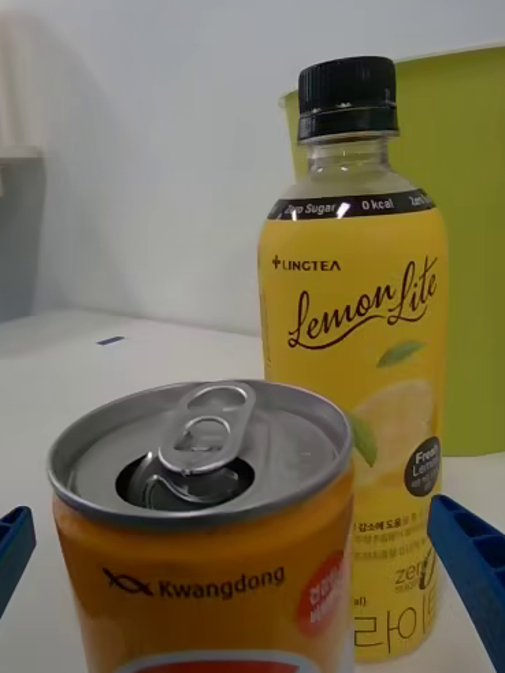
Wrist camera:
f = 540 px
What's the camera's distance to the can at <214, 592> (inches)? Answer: approximately 3 in
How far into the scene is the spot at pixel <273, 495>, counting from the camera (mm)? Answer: approximately 72 mm
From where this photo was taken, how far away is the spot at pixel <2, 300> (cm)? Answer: approximately 104 cm
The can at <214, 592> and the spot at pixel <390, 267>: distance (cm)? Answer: approximately 11 cm
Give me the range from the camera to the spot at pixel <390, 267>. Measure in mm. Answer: approximately 157 mm
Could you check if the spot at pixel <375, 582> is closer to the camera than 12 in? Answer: yes
